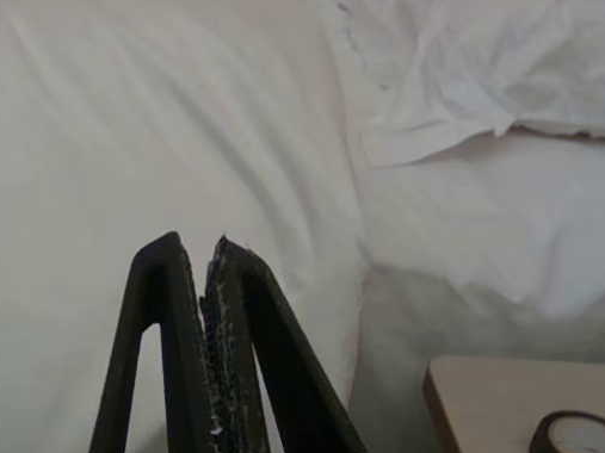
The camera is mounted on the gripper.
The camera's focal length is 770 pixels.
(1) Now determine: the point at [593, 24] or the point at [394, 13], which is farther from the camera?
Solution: It would be the point at [394, 13].
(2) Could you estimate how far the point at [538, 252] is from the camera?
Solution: The camera is 58.1 centimetres from the point at [538, 252].
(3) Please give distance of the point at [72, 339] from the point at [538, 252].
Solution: They're about 33.2 centimetres apart.
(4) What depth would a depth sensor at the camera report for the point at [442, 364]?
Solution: Roughly 53.1 centimetres.
